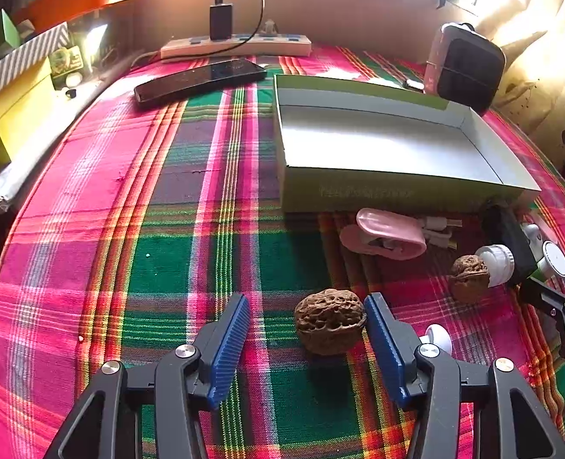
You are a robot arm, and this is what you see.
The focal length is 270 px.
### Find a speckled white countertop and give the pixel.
I can't answer that: there isn't a speckled white countertop in the photo.

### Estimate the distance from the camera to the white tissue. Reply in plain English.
I don't see any white tissue in this image.

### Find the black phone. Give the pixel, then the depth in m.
(200, 80), 0.26 metres

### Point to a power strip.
(274, 48)

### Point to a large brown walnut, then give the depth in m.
(330, 326), 0.10 metres

